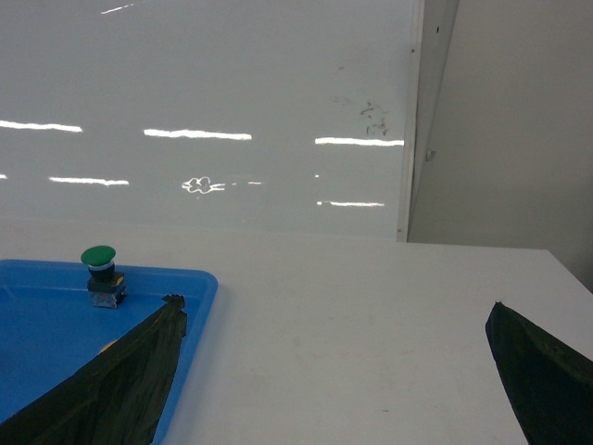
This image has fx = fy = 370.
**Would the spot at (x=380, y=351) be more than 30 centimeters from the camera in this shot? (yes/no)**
Yes.

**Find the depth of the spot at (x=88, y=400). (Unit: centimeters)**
Roughly 6.5 centimeters.

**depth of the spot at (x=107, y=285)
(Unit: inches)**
Roughly 17.8 inches.

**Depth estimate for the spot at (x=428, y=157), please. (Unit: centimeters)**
Roughly 66.9 centimeters.

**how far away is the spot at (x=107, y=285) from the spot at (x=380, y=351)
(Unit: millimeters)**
Roughly 340 millimeters.

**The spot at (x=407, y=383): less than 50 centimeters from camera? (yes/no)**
Yes.

